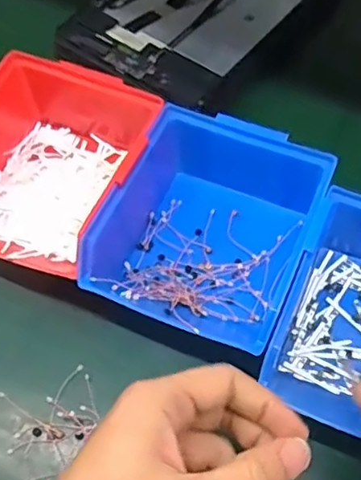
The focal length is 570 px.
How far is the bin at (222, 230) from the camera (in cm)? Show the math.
Edges: (241, 121), (163, 323)
Real span ~ 14.3 cm
Apparent span = sqrt((241 - 163)**2 + (323 - 121)**2) = 217 px
Depth = focal length * real span / apparent span = 570 * 14.3 / 217 = 37.6 cm
